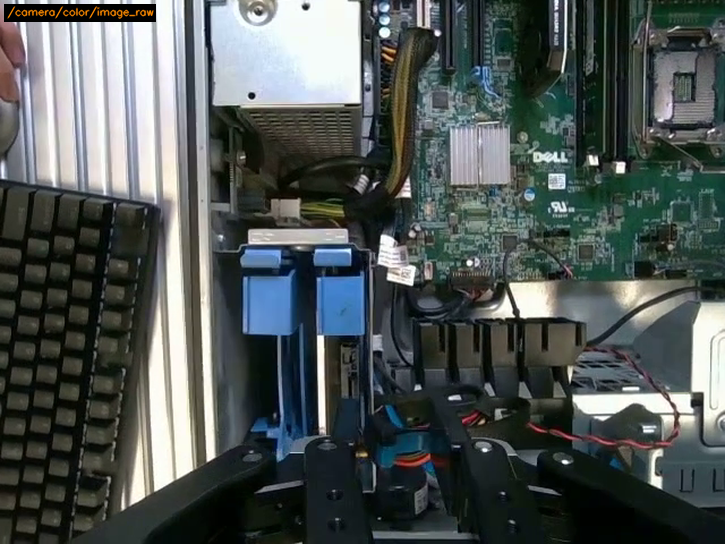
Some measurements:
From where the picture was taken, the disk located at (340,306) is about 199 mm away.
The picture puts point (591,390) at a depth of 272 mm.
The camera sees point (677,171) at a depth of 336 mm.
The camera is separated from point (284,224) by 272 mm.
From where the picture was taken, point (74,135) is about 354 mm away.
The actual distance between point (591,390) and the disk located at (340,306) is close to 177 mm.
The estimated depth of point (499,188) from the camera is 334 mm.
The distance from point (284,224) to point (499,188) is 166 mm.
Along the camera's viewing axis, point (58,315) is 324 mm out.
